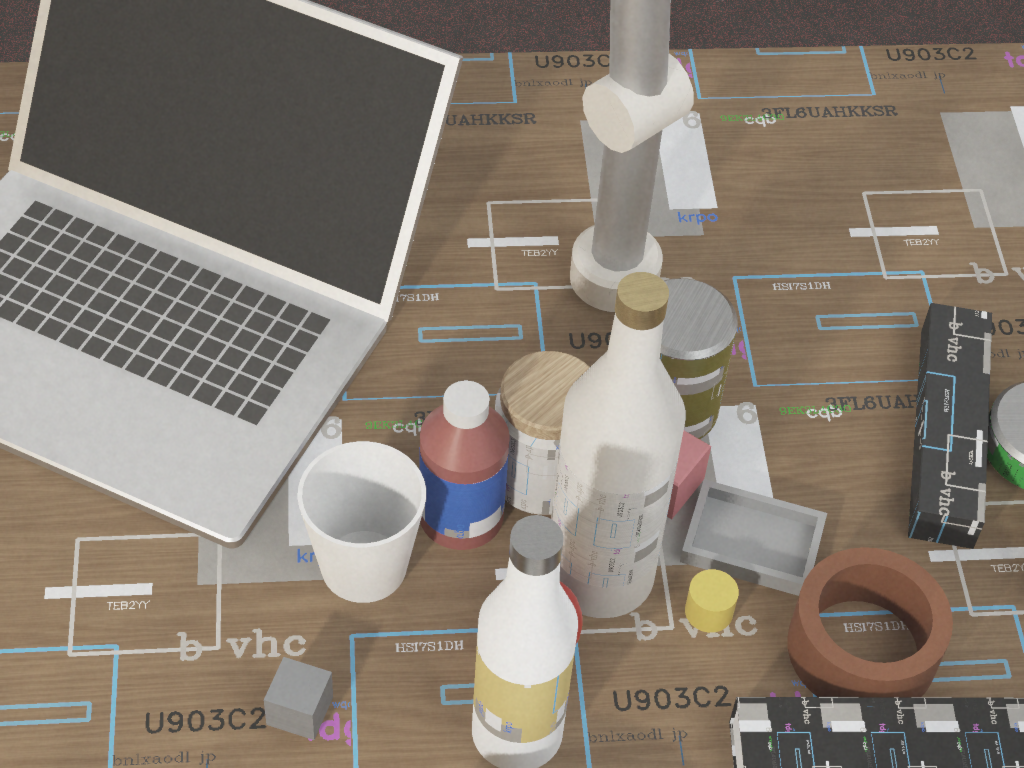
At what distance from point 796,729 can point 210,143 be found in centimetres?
62.3

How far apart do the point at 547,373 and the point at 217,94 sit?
35.4 centimetres

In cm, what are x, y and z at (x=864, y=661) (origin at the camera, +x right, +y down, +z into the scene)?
(23.0, 18.1, 126.5)

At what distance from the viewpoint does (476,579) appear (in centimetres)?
134.6

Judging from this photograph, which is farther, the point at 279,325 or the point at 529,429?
the point at 279,325

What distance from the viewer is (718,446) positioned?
142.5 cm

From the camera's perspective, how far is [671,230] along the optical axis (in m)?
1.55

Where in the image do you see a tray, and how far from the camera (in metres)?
(753, 537), 1.374 metres

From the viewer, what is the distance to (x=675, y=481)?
1.35m

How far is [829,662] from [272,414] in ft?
1.44

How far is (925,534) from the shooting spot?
137.6 cm

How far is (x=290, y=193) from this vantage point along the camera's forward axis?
1.47m

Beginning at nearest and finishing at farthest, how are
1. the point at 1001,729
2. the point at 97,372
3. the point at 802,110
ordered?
the point at 1001,729 → the point at 97,372 → the point at 802,110

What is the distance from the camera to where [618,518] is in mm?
1234

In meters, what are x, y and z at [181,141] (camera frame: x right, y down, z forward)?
(-0.253, -0.186, 1.487)

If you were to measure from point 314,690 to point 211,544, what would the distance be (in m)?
0.16

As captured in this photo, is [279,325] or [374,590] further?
[279,325]

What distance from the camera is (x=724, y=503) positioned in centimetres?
139.1
